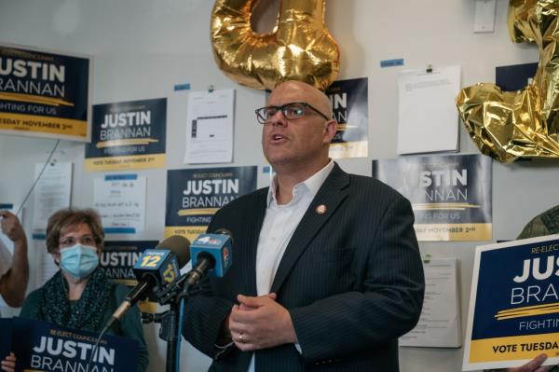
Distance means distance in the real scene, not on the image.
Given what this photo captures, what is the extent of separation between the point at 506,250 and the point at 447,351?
2.10 feet

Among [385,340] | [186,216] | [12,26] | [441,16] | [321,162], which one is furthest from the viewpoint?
[12,26]

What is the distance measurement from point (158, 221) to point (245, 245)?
1.16m

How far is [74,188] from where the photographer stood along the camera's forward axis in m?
3.21

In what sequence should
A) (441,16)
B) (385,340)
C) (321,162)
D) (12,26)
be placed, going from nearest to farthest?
(385,340) → (321,162) → (441,16) → (12,26)

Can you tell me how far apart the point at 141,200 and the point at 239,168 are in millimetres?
528

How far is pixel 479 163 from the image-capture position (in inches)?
91.3

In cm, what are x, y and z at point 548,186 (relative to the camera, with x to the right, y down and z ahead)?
(88, 0, 221)

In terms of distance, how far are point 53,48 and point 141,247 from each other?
1045 mm

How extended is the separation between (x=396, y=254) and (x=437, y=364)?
783 millimetres

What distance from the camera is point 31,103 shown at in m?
2.98

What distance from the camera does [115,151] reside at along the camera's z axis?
3119 mm

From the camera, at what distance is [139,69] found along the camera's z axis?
3.10 m

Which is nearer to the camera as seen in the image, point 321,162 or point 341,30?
point 321,162

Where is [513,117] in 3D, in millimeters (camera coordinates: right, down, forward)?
(745, -219, 2143)

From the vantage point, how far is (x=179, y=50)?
300 cm

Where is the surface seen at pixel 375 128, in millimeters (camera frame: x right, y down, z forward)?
(361, -216, 2523)

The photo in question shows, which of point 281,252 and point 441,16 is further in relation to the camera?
point 441,16

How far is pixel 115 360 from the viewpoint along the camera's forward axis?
2236mm

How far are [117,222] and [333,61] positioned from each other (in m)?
1.28

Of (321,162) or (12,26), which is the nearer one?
(321,162)

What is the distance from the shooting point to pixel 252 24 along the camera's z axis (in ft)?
9.11

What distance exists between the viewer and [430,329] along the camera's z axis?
91.1 inches
